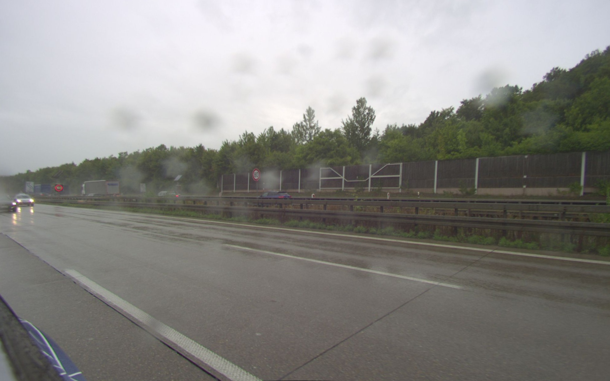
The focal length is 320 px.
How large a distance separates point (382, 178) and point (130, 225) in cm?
3020

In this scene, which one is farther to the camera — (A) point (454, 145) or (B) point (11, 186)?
(B) point (11, 186)

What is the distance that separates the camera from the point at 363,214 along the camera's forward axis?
11.7 meters

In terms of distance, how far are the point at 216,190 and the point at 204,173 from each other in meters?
9.23

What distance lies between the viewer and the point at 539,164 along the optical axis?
28.4 m

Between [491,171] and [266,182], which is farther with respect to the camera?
[266,182]

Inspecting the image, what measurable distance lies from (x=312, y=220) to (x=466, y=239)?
662 cm

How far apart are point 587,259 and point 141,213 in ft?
80.0

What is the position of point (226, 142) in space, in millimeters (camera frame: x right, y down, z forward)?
(-14917, -9302, 64198)

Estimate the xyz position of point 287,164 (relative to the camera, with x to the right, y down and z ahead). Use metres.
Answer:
(-2.08, -3.88, 49.99)

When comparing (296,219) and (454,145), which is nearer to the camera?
(296,219)

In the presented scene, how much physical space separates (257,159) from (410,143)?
87.5ft

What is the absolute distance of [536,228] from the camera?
8252 mm

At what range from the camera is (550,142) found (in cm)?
2732

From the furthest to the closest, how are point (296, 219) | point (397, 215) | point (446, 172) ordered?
point (446, 172), point (296, 219), point (397, 215)

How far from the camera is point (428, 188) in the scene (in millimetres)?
34862

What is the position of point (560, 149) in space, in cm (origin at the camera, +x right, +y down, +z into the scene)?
(2225, -330, 2711)

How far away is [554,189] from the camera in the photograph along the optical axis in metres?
27.6

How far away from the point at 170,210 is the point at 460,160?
92.1 ft

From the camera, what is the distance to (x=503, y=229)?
935 centimetres

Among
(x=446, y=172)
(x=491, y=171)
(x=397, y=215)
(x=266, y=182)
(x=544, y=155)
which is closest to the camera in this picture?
(x=397, y=215)

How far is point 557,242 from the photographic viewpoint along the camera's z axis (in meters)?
8.11

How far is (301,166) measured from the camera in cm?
4822
